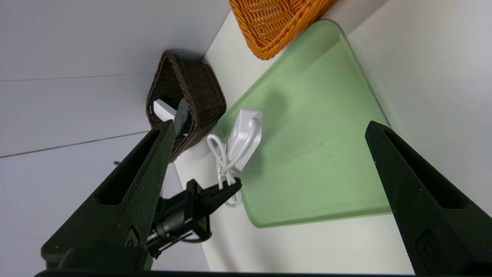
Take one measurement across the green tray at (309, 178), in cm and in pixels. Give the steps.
Real span ≈ 27.2 cm
Opposite edges: (277, 60), (335, 219)
Apparent span = √((335 - 277)² + (219 - 60)²) = 169 px
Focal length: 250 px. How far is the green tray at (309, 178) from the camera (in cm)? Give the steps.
Distance = focal length × real span / apparent span = 250 × 27.2 / 169 = 40.2 cm
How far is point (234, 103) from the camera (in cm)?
53.5
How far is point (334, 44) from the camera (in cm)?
33.0
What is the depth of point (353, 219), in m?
0.362
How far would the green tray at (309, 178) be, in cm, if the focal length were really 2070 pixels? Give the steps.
Distance = focal length × real span / apparent span = 2070 × 27.2 / 169 = 333.2 cm
